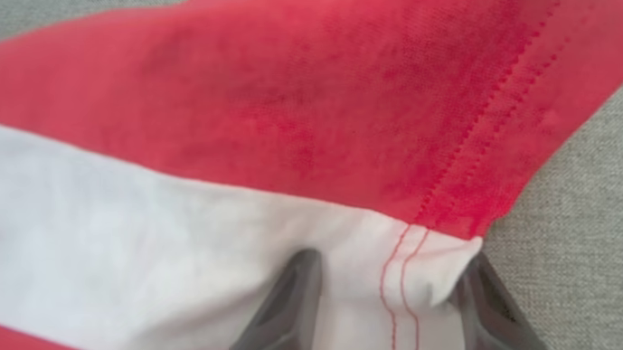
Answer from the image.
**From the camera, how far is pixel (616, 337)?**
8.8 centimeters.

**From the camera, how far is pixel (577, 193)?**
10.7 centimeters.

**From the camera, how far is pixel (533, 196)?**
11.1 centimeters.

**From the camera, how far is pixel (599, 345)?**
8.9 centimeters.

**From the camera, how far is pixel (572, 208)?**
10.6 centimeters.

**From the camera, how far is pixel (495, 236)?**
10.8 centimeters.

